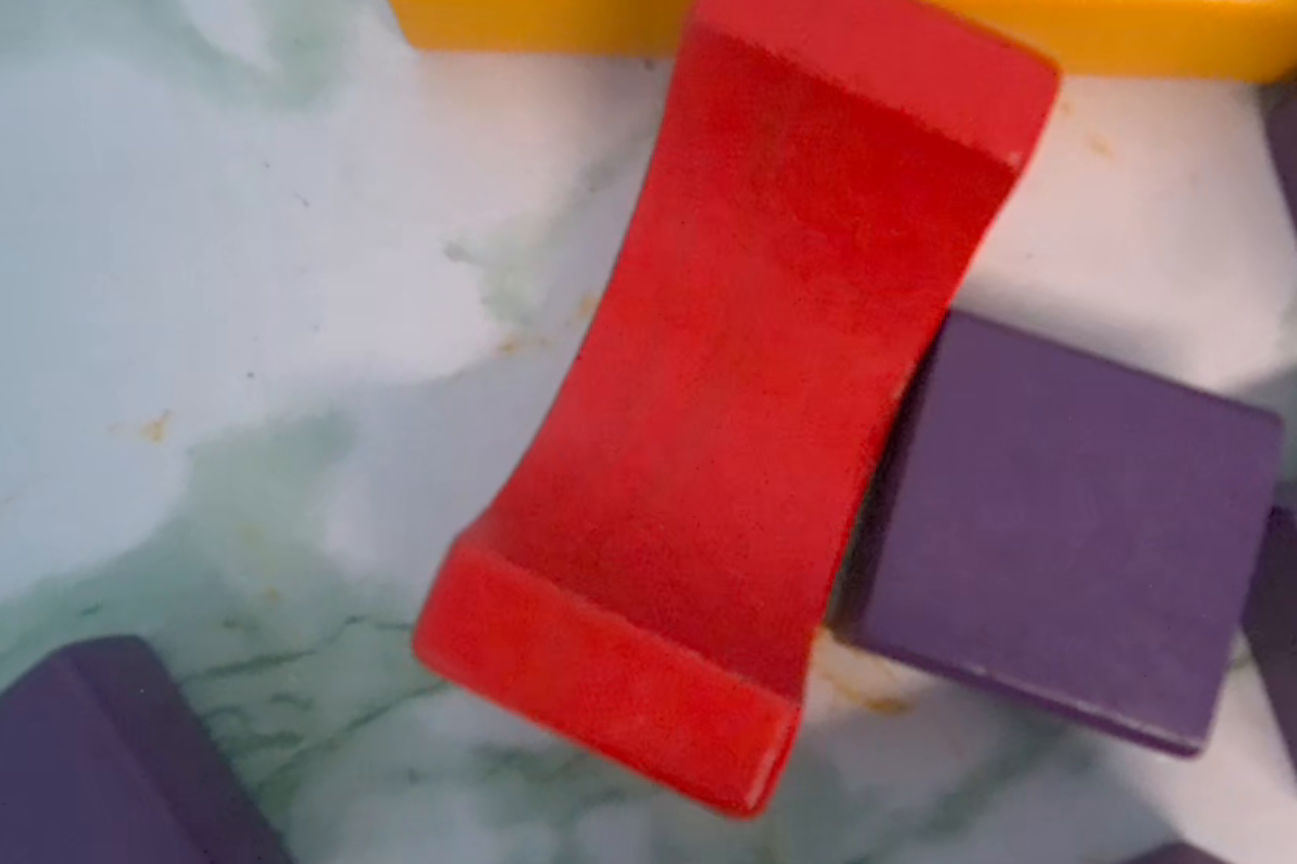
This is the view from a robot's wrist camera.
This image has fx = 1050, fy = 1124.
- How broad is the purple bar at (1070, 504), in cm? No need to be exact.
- My estimate is 3 cm.
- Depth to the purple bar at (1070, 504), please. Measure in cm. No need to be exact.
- It's roughly 9 cm from the lens.
